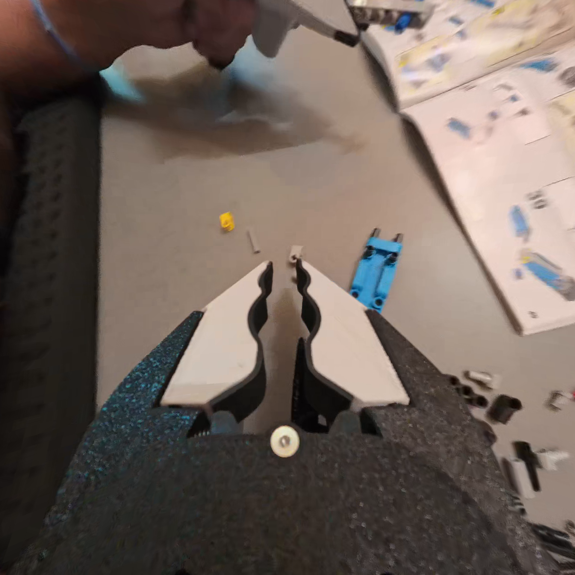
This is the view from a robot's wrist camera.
**Which of the point at (57, 179) and the point at (377, 222) is the camera farther from?**
the point at (57, 179)

**The point at (89, 7) to the point at (57, 179), how far (mm)?**
147 millimetres

**How much distance separates the camera from the point at (463, 39) (mm)?**
181 millimetres

**please estimate depth for the point at (291, 356)
Answer in mm.**
174 millimetres

**What's the distance to the point at (365, 48) from the camera position (mm)?**
219 millimetres

**Measure the point at (463, 39) to the point at (256, 216), straight line. Answer in mm.**
204 millimetres

**Checking: how far is the point at (256, 216) from my camera right now (mm)?**
207 millimetres

